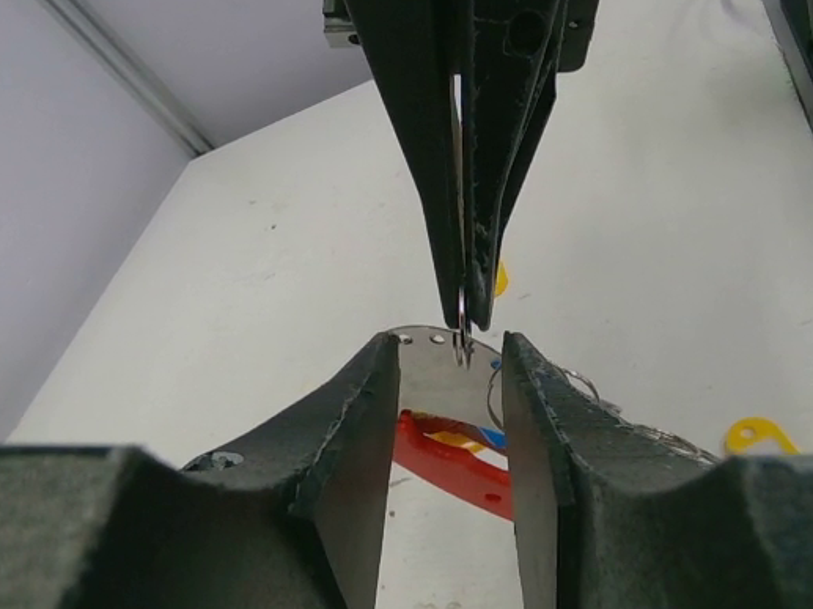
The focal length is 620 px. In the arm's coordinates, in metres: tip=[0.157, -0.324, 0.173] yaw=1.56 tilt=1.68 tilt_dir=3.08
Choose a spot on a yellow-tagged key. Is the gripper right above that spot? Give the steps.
Yellow-tagged key: at (754, 431)
Spot straight below the gripper: (466, 363)
Gap right in the picture ≈ 0.057 m
Gap up in the picture ≈ 0.046 m (measured in the arm's xy plane; from this camera angle, the point appears below the landing spot)
Picture right, in the arm's axes = (cos(yaw), sin(yaw)) = (cos(1.56), sin(1.56)) = (0.011, 1.000)
Picture up, in the arm's axes = (-sin(yaw), cos(yaw)) = (-1.000, 0.011)
Move = gap right × picture right + gap up × picture up = 0.057 × (0.011, 1.000) + 0.046 × (-1.000, 0.011) = (-0.045, 0.058) m
Goal = tip + move = (0.157, -0.324) + (-0.045, 0.058) = (0.112, -0.266) m
Length of the move = √((-0.045)² + 0.058²) = 0.073 m
Lined up (within 0.02 m)? 0.073 ≥ 0.02, so no
